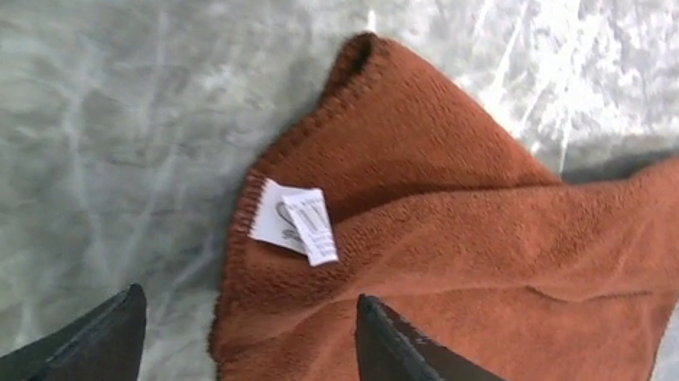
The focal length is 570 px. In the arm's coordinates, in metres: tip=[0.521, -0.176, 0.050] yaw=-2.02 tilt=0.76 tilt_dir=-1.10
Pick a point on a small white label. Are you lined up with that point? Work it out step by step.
Small white label: pixel (295, 220)
Going straight down, the gripper lands at: (203, 269)
Offset right in the picture: about 0.026 m
Offset up in the picture: about 0.016 m
Picture right, in the arm's axes = (cos(yaw), sin(yaw)) = (cos(-2.02), sin(-2.02)) = (-0.434, -0.901)
Picture up, in the arm's axes = (-sin(yaw), cos(yaw)) = (0.901, -0.434)
Move = offset right * picture right + offset up * picture up = 0.026 * (-0.434, -0.901) + 0.016 * (0.901, -0.434) = (0.003, -0.030) m
New position = tip + move = (0.521, -0.176) + (0.003, -0.030) = (0.524, -0.206) m
Distance to move = sqrt(0.003^2 + (-0.030)^2) = 0.030 m
Lined up (within 0.02 m)? 0.030 >= 0.02, so no
